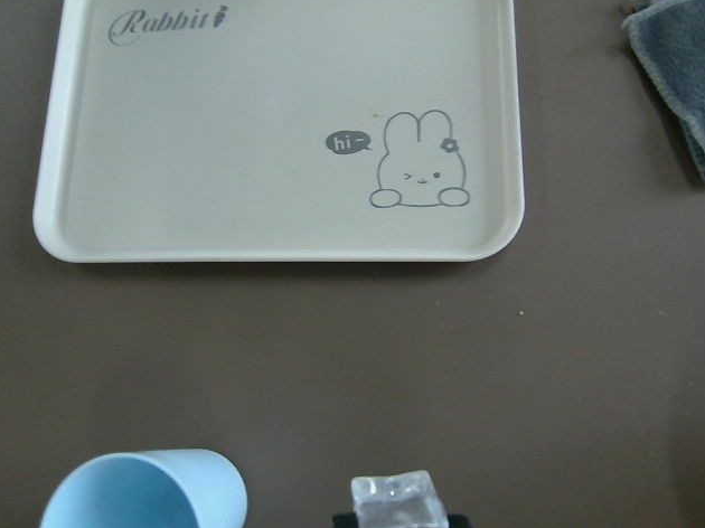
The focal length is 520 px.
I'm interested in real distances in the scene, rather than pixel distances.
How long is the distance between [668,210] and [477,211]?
0.108 meters

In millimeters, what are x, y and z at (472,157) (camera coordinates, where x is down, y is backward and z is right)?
(-65, -314, 73)

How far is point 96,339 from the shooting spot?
0.325m

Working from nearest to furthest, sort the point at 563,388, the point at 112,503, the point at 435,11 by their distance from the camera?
the point at 112,503, the point at 563,388, the point at 435,11

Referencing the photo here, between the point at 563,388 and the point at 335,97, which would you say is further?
the point at 335,97

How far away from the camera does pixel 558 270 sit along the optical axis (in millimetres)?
296

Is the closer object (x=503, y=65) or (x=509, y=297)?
(x=509, y=297)

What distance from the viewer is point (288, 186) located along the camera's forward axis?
327 mm

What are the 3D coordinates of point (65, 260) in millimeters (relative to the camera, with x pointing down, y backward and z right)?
(-2, -328, -182)

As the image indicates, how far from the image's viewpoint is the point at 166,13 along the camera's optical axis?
14.35 inches

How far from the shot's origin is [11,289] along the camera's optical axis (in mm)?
340

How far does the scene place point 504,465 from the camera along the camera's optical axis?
28.0 cm

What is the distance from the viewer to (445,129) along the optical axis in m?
0.320

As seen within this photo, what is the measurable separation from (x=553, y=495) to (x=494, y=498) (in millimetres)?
31

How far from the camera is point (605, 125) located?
1.013 ft

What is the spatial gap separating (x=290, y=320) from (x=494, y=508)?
15.3 centimetres

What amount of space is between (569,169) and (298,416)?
0.708 feet

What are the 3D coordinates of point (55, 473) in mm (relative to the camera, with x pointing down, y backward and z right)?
(126, -311, -178)

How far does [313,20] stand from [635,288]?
263mm

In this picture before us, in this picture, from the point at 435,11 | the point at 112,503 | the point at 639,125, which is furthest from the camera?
the point at 435,11

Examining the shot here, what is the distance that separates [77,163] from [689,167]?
0.385m

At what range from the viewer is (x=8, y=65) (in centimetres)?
37.6

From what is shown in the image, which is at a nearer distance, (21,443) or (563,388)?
(563,388)
